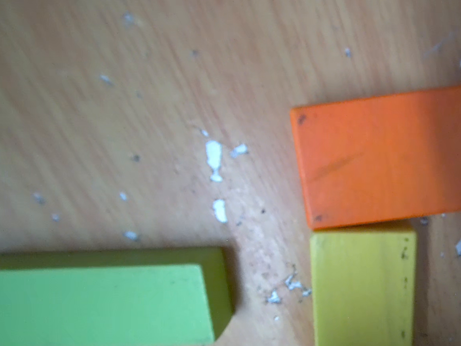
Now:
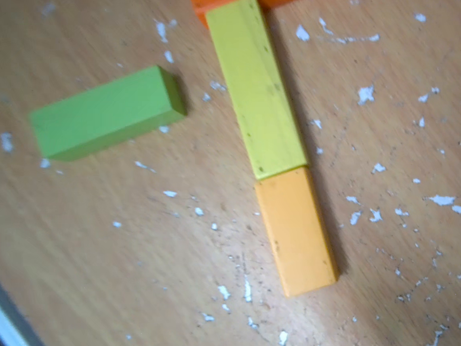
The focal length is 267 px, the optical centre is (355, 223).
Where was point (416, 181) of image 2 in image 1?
out of view
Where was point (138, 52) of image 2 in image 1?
[161, 183]
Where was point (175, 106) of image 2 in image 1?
[220, 325]
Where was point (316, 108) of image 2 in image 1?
out of view
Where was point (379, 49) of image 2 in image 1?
out of view
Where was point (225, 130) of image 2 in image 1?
out of view
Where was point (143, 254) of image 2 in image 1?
out of view
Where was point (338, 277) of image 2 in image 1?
out of view
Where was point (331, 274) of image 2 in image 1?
out of view
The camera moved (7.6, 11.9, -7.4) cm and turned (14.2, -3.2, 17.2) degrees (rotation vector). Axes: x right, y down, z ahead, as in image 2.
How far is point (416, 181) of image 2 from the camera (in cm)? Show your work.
Same point in image 1: out of view, so can't triangulate
Depth: about 15.4 cm
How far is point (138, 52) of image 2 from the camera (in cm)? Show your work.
Same point in image 1: (161, 183)
Lens distortion: small, but non-square pixels can throw off triangulation
Depth: about 15.6 cm
